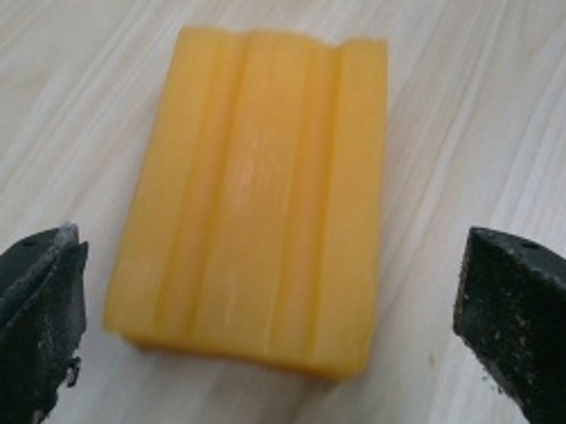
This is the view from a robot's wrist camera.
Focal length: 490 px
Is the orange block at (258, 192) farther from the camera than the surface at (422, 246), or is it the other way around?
The surface at (422, 246)
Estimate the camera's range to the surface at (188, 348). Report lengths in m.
~0.124 m
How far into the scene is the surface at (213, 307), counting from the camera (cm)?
~12.6 cm
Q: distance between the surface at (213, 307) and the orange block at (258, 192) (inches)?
~1.4 in
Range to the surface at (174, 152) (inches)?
~5.7 in
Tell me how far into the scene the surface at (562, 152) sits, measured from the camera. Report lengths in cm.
~18.5 cm
